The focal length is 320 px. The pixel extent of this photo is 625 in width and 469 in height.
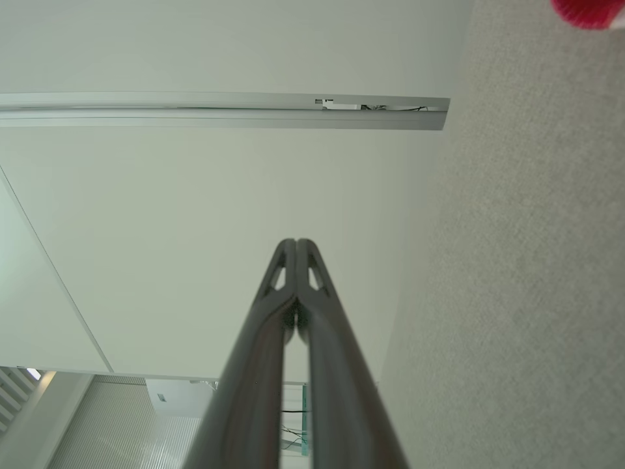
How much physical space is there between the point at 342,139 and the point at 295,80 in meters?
0.152

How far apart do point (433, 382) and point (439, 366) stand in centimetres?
3.0

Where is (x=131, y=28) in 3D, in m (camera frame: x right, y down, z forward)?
(-0.324, -0.369, 0.546)

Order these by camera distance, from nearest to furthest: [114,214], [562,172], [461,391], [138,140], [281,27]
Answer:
[562,172], [461,391], [281,27], [138,140], [114,214]

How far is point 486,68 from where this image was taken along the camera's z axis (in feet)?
0.875

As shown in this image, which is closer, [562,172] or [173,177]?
[562,172]

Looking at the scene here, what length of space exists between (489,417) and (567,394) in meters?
0.084

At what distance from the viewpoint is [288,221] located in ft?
2.622

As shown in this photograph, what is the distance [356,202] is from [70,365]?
118.7cm

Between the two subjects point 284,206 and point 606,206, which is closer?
point 606,206

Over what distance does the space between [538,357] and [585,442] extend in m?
0.046

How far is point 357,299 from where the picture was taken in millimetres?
971

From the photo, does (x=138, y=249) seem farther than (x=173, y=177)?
Yes

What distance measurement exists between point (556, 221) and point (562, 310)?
0.158 ft

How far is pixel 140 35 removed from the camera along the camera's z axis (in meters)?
0.554

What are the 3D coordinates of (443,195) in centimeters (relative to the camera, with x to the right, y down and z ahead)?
(14.1, -4.2, 35.0)

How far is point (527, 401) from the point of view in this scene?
198 millimetres

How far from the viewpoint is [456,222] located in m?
0.308

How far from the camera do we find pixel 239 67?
1.957ft

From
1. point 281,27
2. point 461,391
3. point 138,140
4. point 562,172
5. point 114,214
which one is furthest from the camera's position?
point 114,214

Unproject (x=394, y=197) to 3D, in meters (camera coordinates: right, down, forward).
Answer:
(0.193, -0.087, 0.761)

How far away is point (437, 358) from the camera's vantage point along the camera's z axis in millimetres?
336

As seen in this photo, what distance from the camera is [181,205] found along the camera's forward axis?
764 millimetres
